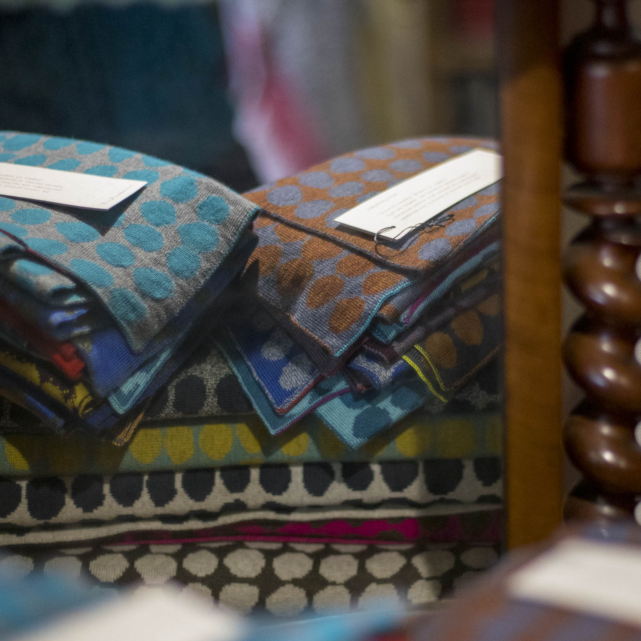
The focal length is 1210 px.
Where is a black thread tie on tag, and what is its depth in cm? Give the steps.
Position in the image: (412, 228)
Endpoints: (373, 245), (452, 215)
Size in pixels = √((452 − 373)² + (245 − 215)²) = 85 px
Actual size ≈ 6.2 cm
Depth = focal length × actual size / size in pixels = 1210 × 6.2 / 85 = 88.3 cm
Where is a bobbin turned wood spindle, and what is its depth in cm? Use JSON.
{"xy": [609, 255], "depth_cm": 75.1}
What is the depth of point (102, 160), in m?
0.902
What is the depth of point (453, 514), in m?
0.918
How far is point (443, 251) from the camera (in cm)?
88.8
